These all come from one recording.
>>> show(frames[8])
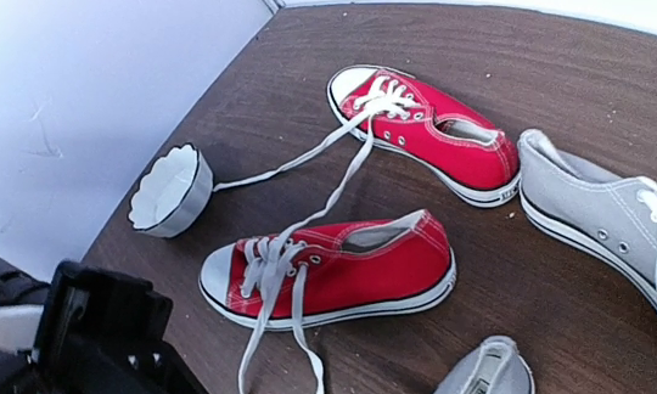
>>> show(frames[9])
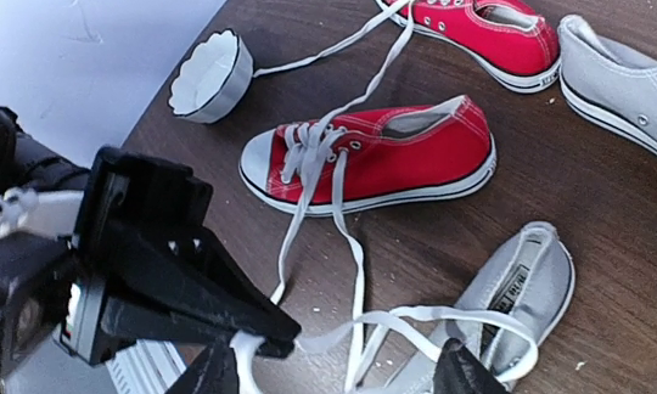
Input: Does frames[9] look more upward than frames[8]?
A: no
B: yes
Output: A
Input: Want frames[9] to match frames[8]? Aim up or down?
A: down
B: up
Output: B
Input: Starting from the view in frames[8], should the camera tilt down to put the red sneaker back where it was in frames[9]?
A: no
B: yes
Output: B
